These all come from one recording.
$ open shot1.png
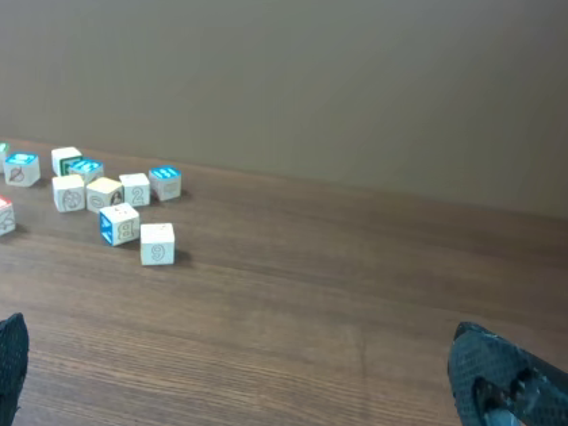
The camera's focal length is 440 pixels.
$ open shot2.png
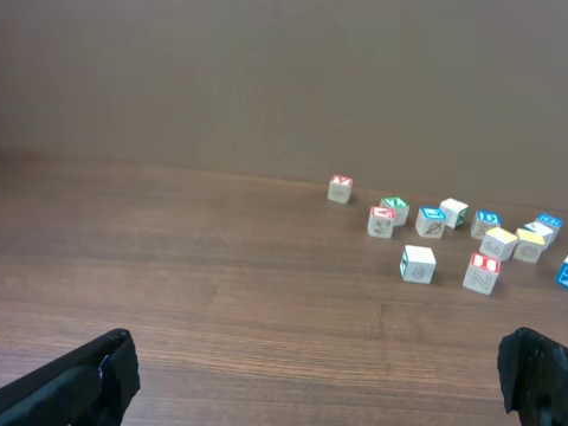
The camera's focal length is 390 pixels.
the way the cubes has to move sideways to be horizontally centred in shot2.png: left.
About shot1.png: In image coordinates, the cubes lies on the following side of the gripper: left.
